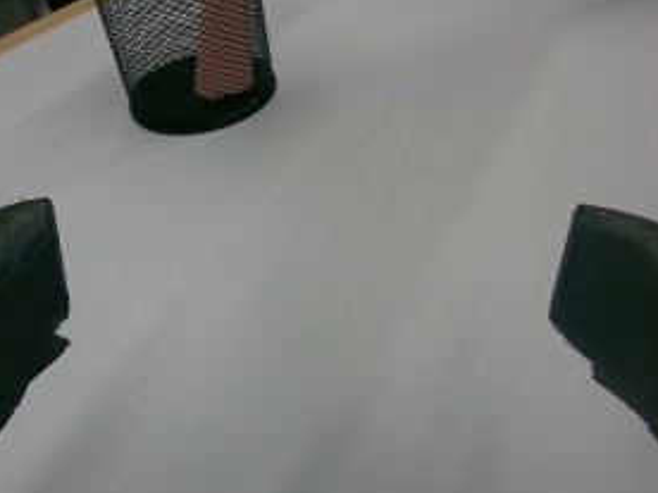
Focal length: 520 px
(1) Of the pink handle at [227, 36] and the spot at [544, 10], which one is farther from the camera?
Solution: The spot at [544, 10].
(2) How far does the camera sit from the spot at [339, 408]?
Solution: 14.6 centimeters.
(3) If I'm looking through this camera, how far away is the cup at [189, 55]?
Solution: 23.7 centimeters.
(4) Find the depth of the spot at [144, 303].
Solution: 17.8 centimeters.
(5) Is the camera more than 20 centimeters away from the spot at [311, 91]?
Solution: Yes.
